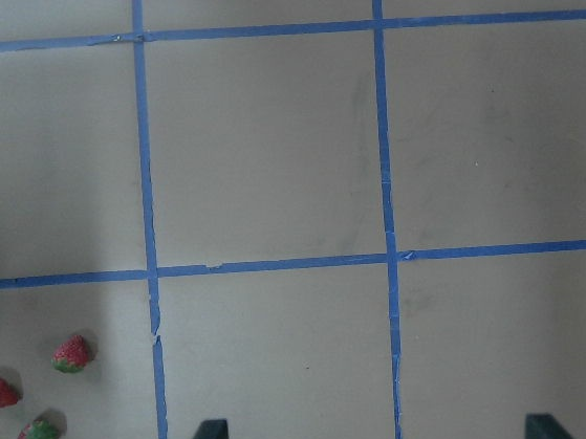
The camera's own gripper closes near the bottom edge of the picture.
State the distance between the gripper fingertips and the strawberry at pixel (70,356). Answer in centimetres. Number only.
40.8
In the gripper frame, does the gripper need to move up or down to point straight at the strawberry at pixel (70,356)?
down
